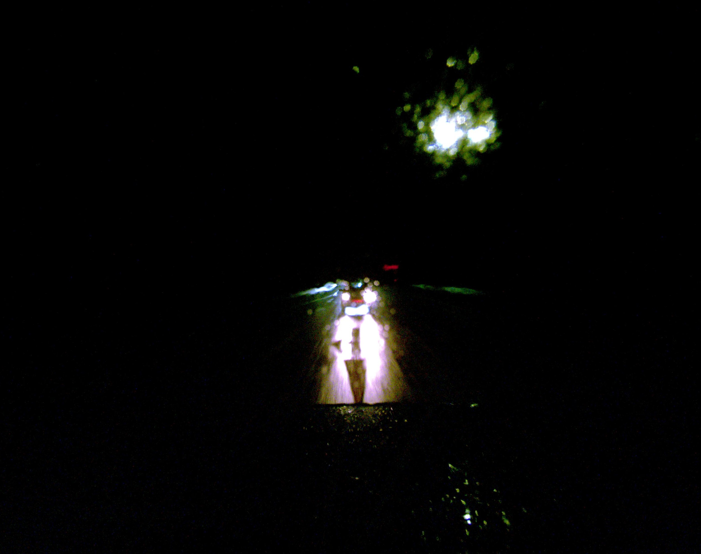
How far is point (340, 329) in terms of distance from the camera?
8.10m

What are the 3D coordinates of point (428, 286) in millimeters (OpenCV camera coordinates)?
(6743, 635, 21673)

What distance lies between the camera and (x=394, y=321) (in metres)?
9.33

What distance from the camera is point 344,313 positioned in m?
12.0

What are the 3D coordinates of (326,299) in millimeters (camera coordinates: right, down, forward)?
(-2075, 1563, 19898)

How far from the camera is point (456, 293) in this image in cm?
1560

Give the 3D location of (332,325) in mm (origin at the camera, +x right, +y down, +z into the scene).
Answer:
(-717, 1667, 8976)

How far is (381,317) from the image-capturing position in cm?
1025

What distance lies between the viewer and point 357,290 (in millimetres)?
12228

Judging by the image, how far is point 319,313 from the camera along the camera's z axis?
39.9 ft

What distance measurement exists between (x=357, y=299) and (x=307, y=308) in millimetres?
3269

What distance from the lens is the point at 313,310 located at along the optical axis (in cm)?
1315

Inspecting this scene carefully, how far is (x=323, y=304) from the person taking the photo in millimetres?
15992

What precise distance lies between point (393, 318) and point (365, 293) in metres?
3.51
